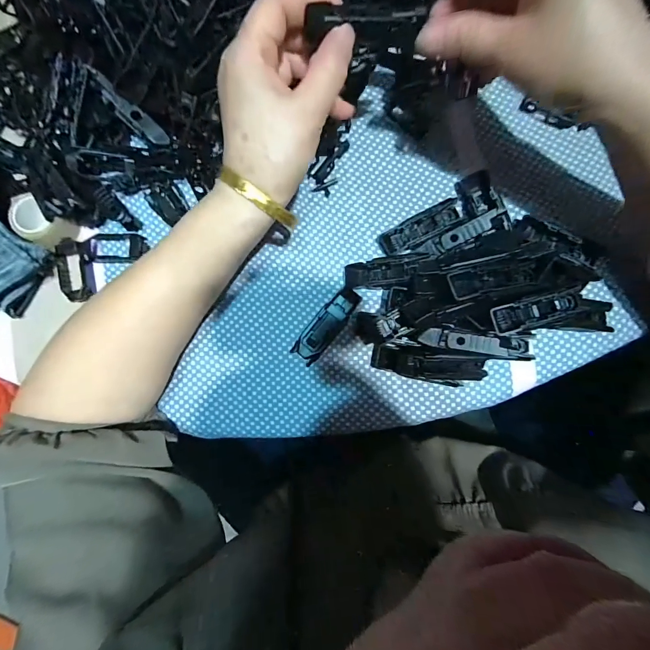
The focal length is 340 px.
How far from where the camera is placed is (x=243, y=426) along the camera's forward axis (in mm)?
273

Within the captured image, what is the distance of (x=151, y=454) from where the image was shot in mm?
222

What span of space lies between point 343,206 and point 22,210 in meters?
0.24

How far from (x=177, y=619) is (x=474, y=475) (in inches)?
8.96

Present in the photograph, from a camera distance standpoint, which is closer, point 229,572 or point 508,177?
point 229,572

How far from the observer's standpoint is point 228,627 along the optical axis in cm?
16.8

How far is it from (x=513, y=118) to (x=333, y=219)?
0.16 metres

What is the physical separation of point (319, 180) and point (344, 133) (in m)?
0.04

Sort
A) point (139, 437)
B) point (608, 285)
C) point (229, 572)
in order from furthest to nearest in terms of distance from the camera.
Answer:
point (608, 285)
point (139, 437)
point (229, 572)

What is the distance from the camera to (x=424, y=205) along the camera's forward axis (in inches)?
10.86

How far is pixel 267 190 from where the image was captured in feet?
0.63

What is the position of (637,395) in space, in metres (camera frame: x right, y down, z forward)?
(0.238, 0.054, 0.263)

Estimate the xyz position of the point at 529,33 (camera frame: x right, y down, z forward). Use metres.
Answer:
(0.100, -0.142, 0.168)

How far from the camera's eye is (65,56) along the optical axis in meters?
0.24

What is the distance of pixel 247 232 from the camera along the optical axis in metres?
0.20

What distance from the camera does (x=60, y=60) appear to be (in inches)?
9.45

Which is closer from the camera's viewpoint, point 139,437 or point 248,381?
point 139,437

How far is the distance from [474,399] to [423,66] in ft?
0.88

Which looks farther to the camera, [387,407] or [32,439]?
[387,407]

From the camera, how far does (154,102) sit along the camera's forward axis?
25.9 centimetres

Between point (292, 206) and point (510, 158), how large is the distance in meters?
0.18

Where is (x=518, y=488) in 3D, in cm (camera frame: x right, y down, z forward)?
(14.1, 11.9, 25.1)

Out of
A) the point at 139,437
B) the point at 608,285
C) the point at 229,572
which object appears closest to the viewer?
the point at 229,572
